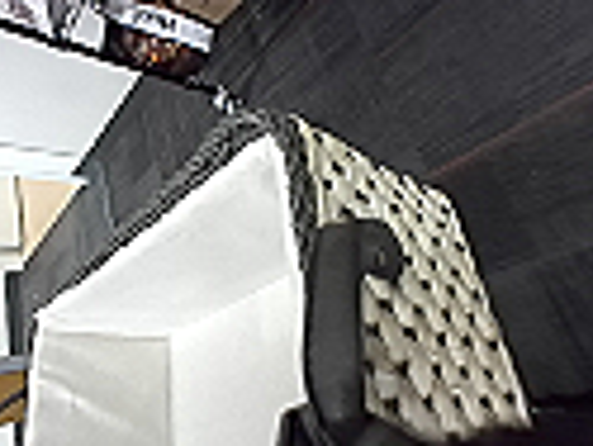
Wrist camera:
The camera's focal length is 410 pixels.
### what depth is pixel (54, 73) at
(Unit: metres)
1.527m from the camera.

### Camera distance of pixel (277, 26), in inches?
I'd estimate 50.0in.

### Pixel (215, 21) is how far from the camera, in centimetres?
About 110.3cm.

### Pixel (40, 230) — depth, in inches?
Roughly 111.0in.

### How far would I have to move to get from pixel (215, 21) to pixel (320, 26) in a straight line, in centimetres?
Roughly 28.6cm.

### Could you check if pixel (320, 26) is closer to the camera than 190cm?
Yes.

